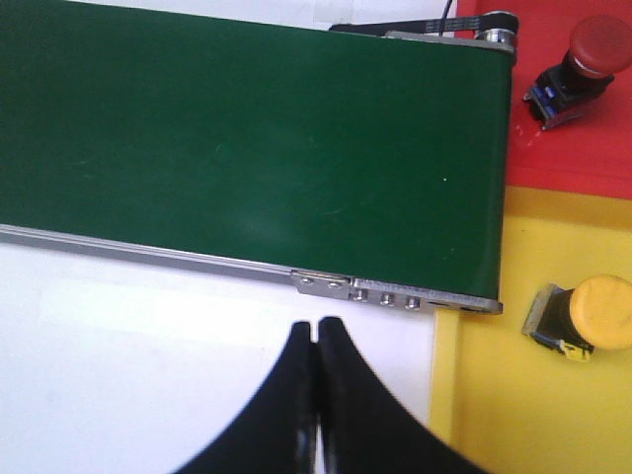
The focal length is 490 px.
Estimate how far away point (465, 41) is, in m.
0.29
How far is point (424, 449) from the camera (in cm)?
6.4
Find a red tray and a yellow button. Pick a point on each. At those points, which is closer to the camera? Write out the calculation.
Red tray: at (583, 155), depth ~ 34.6 cm
Yellow button: at (602, 298), depth ~ 24.9 cm
Compare the depths: 24.9 < 34.6
Closer: yellow button
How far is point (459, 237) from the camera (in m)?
0.26
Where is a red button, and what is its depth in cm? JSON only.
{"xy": [602, 37], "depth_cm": 28.5}
